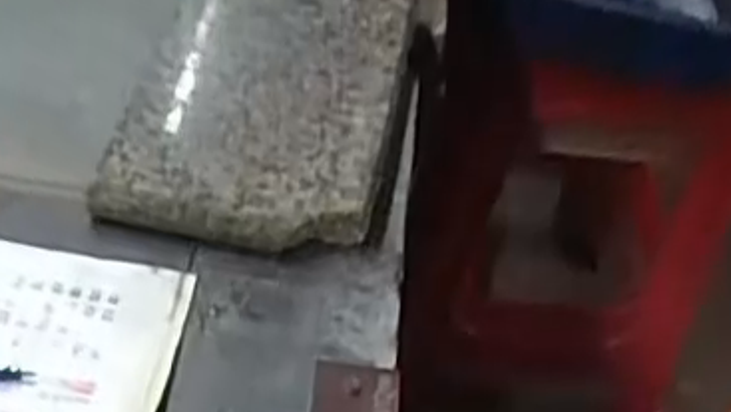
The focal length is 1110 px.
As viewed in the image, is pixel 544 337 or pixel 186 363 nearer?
pixel 186 363

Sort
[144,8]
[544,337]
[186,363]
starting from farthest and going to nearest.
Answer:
[544,337] → [144,8] → [186,363]

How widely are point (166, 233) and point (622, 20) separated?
2.013 ft

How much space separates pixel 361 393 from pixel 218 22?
0.277m

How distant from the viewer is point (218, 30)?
2.129ft

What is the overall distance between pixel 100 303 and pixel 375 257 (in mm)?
136

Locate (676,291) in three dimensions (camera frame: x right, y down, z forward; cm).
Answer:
(32.2, 9.1, 118.6)

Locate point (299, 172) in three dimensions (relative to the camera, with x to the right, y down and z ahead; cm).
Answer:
(-3.3, -1.7, 55.6)

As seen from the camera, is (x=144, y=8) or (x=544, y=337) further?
(x=544, y=337)

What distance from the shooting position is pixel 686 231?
1.094m

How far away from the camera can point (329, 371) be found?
48.3cm

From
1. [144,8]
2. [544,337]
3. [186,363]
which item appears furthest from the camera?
[544,337]

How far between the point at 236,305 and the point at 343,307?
0.165ft

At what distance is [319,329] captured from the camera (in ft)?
1.656

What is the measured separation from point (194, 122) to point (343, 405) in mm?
181

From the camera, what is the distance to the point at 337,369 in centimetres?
48.4

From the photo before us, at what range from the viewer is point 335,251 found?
0.541m

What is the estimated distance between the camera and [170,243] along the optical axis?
0.532 meters

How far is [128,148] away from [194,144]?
0.110ft

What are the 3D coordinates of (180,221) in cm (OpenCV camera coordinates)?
(-8.9, 0.8, 53.0)

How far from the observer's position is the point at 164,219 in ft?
1.745

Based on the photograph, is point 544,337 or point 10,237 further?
point 544,337

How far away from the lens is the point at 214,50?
0.629 m
